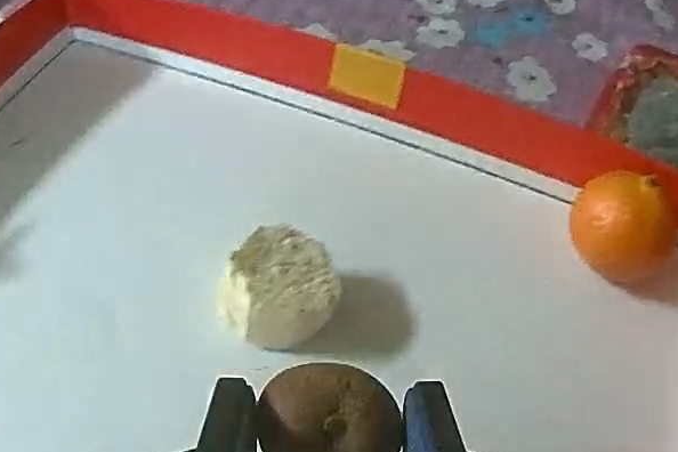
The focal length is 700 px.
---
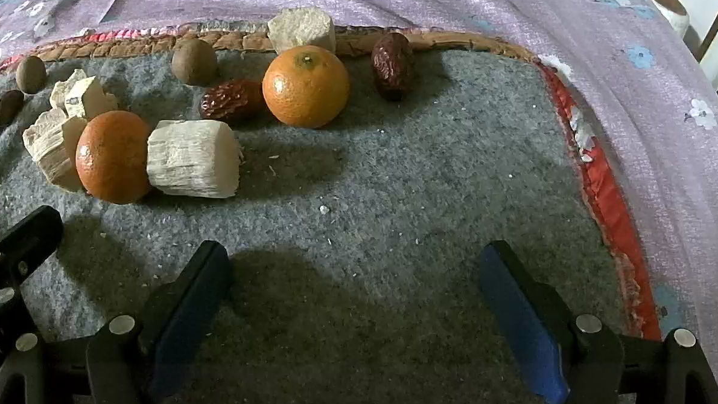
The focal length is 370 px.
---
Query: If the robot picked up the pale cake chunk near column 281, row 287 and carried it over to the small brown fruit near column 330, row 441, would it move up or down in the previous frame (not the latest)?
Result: down
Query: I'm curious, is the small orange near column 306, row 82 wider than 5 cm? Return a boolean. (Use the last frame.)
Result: false
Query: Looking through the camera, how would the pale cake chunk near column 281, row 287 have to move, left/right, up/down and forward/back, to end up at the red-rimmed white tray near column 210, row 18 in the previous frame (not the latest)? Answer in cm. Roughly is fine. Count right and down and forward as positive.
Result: (-3, -9, 6)
